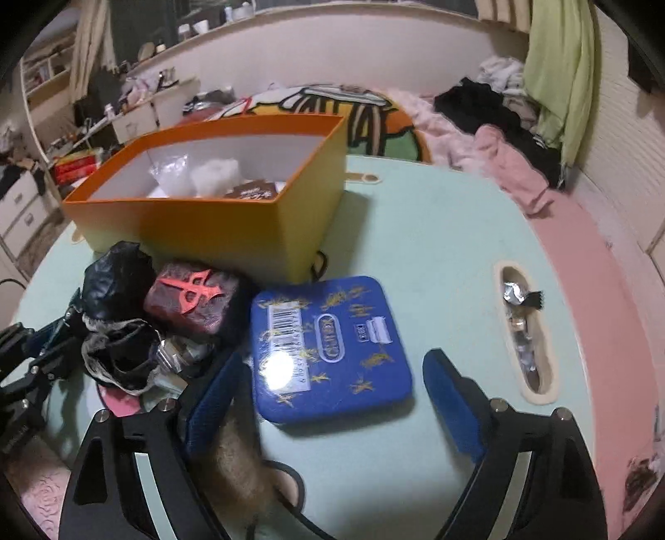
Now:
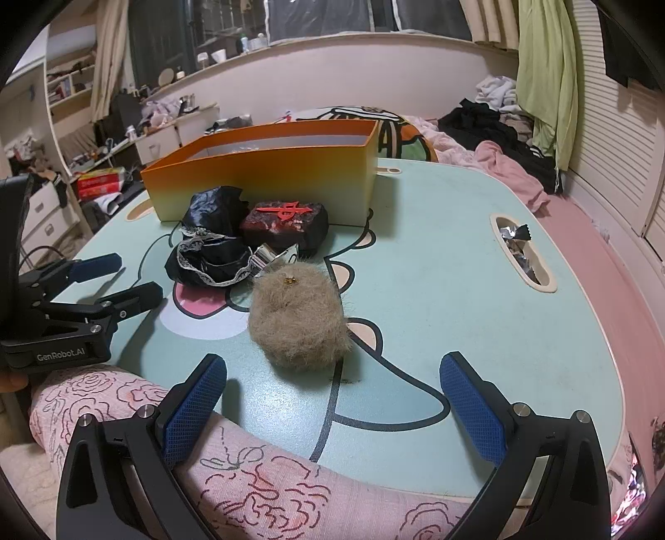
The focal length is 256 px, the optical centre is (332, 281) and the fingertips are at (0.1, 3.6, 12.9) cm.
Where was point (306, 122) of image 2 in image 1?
[259, 116]
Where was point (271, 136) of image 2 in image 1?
[217, 136]
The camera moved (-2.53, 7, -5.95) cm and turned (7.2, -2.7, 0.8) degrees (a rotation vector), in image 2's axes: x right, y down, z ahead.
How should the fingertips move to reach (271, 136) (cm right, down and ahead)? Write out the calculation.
Same point in image 1: (217, 136)
Lens distortion: significant, but it mostly cancels in the depth
With the camera's turn undone = (217, 136) rotated by (-7.2, 2.7, -0.8) degrees = (236, 179)
Shift in y = 179 - 136 = 43 px
Pixels from centre = 179 - 281 = -102 px
Depth = (focal length * move down - pixels from centre * move ahead) / shift = (256 * 7 - (-102) * (-5.95)) / 43 = (1792 - 606.9) / 43 = 1185.1 / 43 = 27.6 cm
Right of the camera: about -7.6 cm
Down from the camera: about -18.1 cm
From the fingertips = (right, down, depth) - fingertips = (-7.6, -18.1, 27.6) - (0.1, 3.6, 12.9) = (-7.7, -21.7, 14.7) cm
Is that point where the fingertips would close? no
